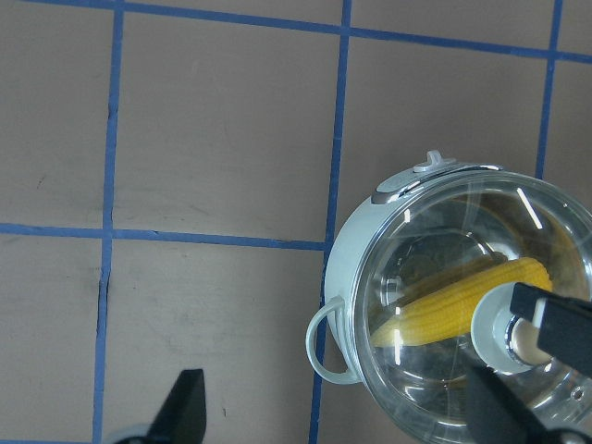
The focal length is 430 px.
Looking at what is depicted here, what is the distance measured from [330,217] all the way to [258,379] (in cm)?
19.8

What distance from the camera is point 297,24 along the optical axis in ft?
1.51

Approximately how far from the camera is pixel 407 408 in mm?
370

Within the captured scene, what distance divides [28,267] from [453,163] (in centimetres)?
44.0

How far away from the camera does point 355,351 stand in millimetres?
348

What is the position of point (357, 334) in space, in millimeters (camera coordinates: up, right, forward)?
(-94, 48, 354)

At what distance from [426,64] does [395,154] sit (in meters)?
0.11

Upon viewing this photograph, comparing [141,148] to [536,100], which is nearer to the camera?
[141,148]

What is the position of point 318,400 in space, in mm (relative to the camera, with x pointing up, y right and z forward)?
(-205, 21, 486)

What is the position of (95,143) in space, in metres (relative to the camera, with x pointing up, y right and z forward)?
(0.081, -0.214, 0.449)

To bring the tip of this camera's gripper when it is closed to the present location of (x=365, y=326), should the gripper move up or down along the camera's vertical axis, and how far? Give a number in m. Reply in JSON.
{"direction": "down", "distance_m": 0.030}

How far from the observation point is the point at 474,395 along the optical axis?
0.453 feet

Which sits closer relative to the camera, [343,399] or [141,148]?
[141,148]

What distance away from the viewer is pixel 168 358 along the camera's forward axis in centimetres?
46.8

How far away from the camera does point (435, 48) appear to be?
1.565 feet

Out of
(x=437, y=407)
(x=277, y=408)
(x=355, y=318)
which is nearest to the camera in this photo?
(x=355, y=318)

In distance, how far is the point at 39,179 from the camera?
0.45 metres

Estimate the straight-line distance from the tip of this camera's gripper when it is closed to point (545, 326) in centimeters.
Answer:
15.2

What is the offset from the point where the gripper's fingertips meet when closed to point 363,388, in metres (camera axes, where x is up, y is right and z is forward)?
(-0.133, 0.062, 0.331)

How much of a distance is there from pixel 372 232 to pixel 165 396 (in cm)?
30.1

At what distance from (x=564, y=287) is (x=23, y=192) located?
21.61 inches

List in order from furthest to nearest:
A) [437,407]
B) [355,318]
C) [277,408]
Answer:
[277,408], [437,407], [355,318]

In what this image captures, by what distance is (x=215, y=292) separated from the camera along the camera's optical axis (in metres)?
0.47

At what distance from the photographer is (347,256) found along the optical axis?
1.271 feet

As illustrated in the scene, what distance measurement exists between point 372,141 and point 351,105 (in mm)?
46

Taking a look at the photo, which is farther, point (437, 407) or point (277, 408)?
point (277, 408)

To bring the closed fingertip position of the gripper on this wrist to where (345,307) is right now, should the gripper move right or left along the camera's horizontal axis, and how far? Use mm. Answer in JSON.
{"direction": "right", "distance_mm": 26}
